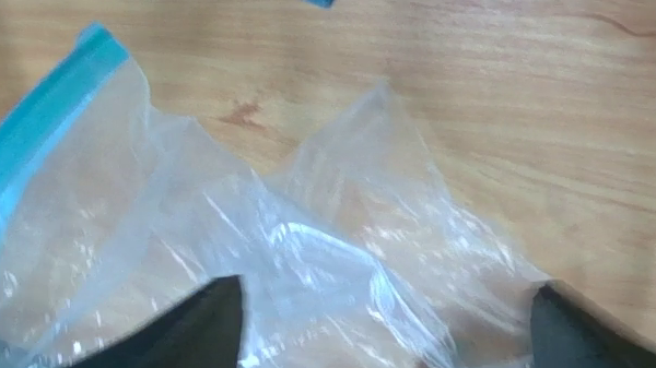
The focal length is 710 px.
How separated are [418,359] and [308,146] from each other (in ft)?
0.343

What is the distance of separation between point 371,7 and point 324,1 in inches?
3.30

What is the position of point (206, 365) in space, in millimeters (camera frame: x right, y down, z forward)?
(-21, 31, 121)

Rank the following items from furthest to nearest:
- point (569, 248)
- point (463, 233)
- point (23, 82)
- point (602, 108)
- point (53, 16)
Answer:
1. point (23, 82)
2. point (53, 16)
3. point (463, 233)
4. point (569, 248)
5. point (602, 108)

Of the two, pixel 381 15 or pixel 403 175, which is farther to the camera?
pixel 403 175

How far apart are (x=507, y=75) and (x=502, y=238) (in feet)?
0.207

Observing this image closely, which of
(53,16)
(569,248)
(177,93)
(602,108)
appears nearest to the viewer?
(602,108)

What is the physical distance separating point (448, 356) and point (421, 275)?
0.040 m

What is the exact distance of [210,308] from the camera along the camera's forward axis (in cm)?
12.6

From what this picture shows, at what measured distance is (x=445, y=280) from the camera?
281mm

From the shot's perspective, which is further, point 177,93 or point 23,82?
point 23,82

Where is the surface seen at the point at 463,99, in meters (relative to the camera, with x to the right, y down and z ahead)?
(0.047, -0.029, 0.243)

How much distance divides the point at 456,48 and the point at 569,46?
0.038 metres

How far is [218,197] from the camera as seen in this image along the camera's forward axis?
32.7 cm

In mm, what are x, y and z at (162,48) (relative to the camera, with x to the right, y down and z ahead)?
(-70, -57, 309)

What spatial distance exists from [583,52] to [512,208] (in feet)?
0.207

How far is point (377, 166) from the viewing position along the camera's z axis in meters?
0.275

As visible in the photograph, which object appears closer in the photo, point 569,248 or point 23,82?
point 569,248

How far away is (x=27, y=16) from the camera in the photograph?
0.347 m

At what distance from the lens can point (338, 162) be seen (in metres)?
0.284

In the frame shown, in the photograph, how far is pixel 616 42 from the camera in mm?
208

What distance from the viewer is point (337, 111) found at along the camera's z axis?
27.5cm

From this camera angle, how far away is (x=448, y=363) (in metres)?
0.298
